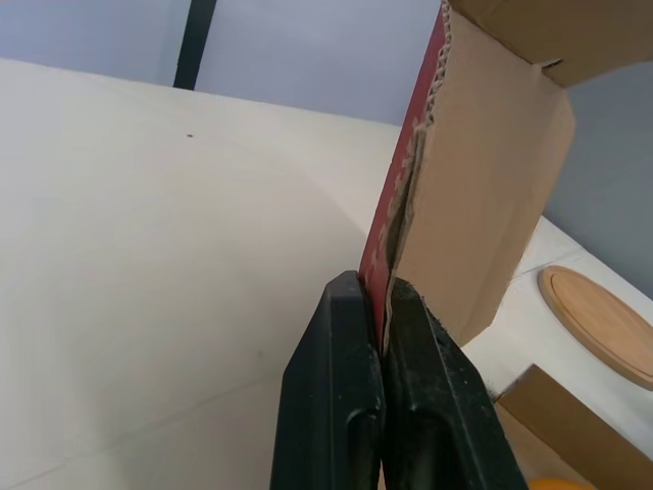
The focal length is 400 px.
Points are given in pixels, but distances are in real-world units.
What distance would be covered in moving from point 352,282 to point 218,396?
0.595ft

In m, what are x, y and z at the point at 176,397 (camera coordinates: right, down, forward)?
(-0.083, 0.083, 0.218)

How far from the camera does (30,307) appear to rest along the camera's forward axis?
0.221 meters

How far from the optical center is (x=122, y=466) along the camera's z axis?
0.602 ft

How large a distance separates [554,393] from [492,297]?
88 millimetres

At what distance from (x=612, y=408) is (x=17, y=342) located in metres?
0.485

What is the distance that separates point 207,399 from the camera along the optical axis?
224mm

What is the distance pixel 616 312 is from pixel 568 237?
9.68 inches

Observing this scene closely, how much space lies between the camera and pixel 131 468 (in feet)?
0.604

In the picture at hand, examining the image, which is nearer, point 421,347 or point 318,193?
point 421,347

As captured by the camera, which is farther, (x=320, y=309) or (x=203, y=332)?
(x=203, y=332)

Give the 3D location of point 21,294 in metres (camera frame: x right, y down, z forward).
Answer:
(-0.173, 0.028, 0.225)

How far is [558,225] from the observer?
797 mm

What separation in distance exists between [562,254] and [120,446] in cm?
70.1

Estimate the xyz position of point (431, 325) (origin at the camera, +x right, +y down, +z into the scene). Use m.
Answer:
(0.018, 0.014, 0.071)

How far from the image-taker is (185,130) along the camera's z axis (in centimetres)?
44.8

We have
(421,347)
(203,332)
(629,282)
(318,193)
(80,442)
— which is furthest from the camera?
(629,282)

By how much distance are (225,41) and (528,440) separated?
702mm

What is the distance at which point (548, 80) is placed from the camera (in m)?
0.222

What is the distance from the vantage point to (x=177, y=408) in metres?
0.213

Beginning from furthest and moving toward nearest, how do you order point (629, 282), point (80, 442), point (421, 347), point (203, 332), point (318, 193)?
point (629, 282) > point (318, 193) > point (203, 332) > point (80, 442) > point (421, 347)

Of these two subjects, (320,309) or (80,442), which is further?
(80,442)

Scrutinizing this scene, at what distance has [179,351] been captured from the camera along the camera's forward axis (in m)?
0.240
